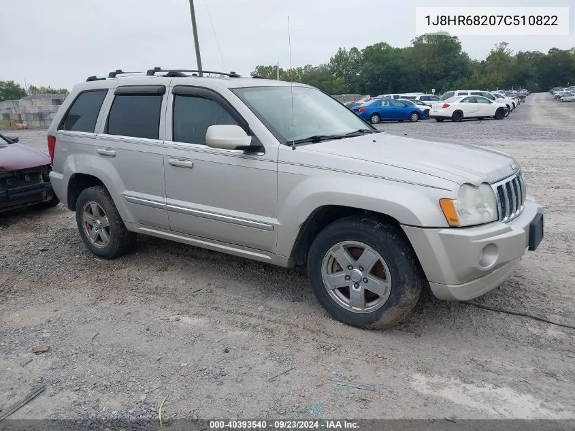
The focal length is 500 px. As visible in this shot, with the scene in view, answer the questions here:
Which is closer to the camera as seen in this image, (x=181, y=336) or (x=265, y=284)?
(x=181, y=336)

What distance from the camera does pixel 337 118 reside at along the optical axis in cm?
469

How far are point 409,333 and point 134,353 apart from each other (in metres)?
1.96

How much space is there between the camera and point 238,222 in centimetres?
408

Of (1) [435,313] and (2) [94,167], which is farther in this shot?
(2) [94,167]

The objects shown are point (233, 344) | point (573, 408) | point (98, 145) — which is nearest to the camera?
point (573, 408)

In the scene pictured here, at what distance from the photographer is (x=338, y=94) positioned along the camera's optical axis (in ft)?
148

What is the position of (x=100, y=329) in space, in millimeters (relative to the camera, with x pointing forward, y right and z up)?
(3822, -1436, -877)

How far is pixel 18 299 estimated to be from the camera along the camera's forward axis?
4.48m

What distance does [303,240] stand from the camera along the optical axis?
3.90m

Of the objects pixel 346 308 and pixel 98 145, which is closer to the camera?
pixel 346 308

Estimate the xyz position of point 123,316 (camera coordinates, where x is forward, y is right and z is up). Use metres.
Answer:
(4.03, -1.33, -0.82)

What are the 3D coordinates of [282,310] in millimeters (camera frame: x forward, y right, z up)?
(4047, -39, -774)

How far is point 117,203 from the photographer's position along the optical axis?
4.95 metres

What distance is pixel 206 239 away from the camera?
4.41 metres

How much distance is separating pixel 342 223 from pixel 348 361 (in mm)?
948

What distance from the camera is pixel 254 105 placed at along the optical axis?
4133mm

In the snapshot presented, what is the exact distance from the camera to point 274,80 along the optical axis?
4.99 m

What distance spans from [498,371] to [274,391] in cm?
140

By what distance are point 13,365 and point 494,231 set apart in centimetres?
333

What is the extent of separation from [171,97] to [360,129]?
1.77m

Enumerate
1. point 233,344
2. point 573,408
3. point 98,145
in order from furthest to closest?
point 98,145
point 233,344
point 573,408

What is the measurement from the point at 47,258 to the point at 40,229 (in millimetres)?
1430
